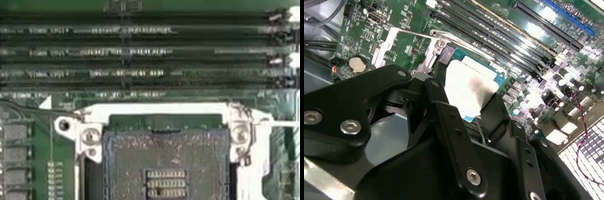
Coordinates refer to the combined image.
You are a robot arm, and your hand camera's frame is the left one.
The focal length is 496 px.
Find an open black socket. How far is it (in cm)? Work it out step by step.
Position in the image: (166, 177)
Opposite edges: (102, 186), (232, 172)
Size in the image = sqrt((232 - 102)^2 + (186 - 172)^2) = 131 px
True size: about 6.1 cm
Distance = focal length * true size / size in the image = 496 * 6.1 / 131 = 23.1 cm
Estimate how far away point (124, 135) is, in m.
0.23
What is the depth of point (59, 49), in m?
0.23
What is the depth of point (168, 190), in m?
0.23
